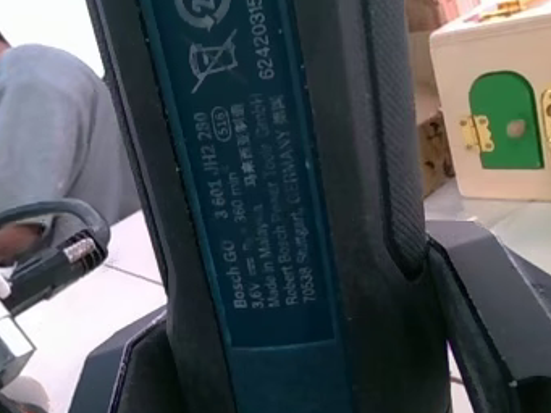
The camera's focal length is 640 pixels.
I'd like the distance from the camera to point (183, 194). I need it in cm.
6.7
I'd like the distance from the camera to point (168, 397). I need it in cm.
8.0
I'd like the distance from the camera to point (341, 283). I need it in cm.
6.8
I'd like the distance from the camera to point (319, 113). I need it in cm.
6.4
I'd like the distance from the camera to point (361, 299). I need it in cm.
6.9
